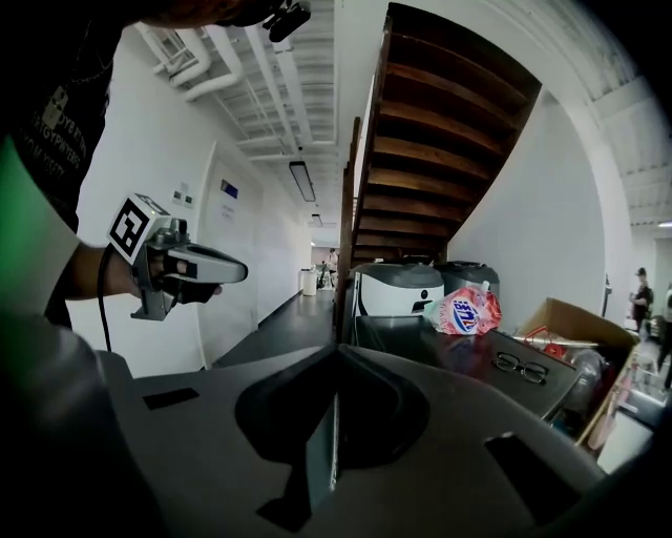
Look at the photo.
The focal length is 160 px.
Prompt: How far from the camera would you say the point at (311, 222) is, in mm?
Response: 4521 mm

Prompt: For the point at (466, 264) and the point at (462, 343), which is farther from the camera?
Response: The point at (466, 264)

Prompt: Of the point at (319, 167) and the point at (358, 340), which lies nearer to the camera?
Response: The point at (358, 340)

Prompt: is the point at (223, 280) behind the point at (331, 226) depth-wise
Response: No

